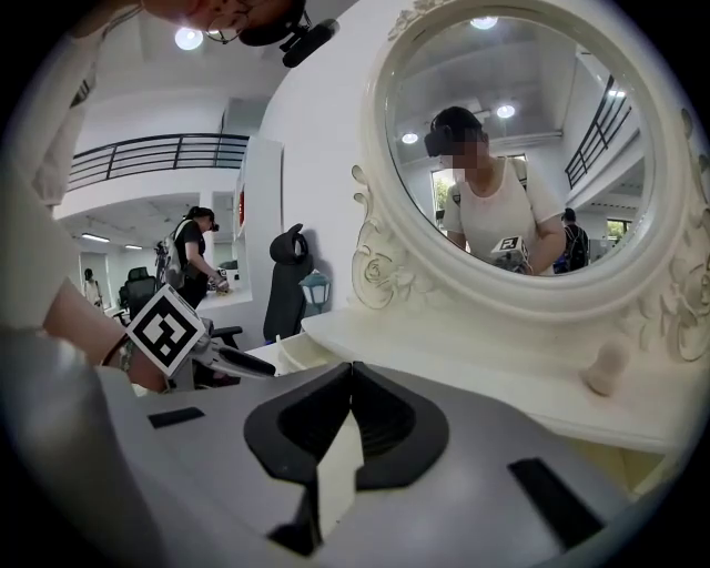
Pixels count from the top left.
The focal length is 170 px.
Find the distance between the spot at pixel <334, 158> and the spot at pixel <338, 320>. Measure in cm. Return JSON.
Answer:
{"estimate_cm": 60.1}
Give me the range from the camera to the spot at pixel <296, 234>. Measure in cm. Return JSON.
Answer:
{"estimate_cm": 67.4}
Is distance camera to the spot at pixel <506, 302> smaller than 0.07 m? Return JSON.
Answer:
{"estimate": false}
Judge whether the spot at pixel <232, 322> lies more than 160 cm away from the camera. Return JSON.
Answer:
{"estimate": false}
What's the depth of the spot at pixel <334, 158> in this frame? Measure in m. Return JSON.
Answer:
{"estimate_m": 0.560}
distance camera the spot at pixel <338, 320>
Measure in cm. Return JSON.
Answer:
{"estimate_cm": 34.1}
